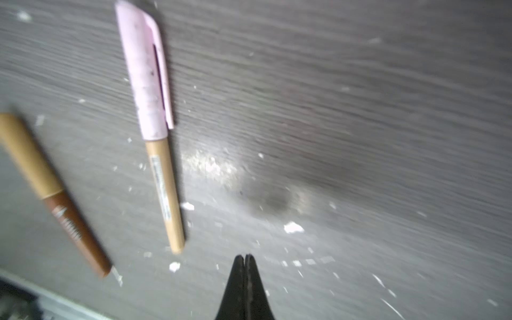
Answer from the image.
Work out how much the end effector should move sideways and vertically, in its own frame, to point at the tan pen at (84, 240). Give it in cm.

Shift 13.8 centimeters left and 3.5 centimeters down.

